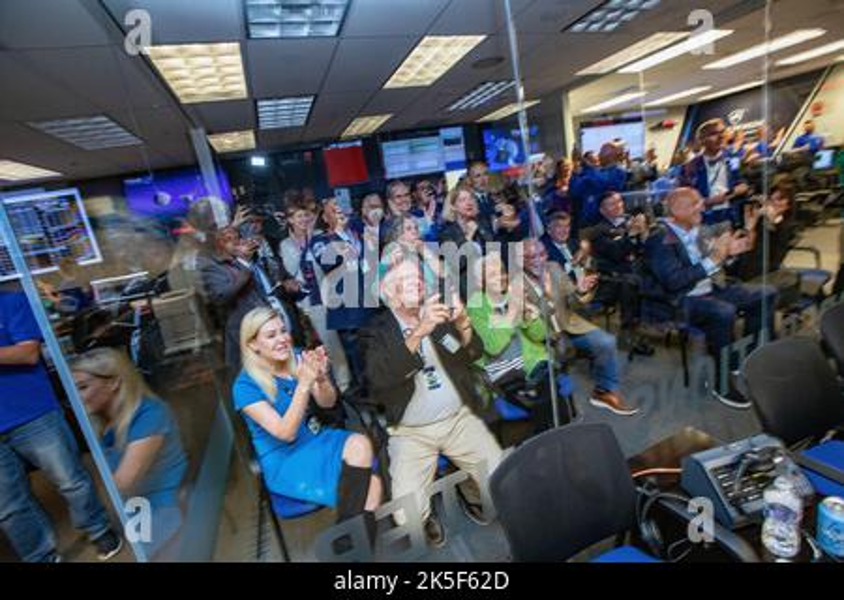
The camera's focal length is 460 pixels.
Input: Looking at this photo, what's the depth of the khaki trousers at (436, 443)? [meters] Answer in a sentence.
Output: I'd estimate 1.79 metres.
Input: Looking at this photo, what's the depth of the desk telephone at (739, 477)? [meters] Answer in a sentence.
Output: I'd estimate 1.21 metres.
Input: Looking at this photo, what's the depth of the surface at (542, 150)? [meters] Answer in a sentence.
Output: I'd estimate 2.24 metres.
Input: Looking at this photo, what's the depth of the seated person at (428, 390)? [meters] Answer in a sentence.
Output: I'd estimate 1.79 metres.
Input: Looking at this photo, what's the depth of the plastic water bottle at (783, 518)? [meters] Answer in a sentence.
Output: I'd estimate 1.08 metres.
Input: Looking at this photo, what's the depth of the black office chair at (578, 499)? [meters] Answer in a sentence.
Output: I'd estimate 1.24 metres.
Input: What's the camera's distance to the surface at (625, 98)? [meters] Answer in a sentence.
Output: It's about 2.59 metres away.
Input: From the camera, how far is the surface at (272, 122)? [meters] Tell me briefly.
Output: Estimated at 1.67 metres.
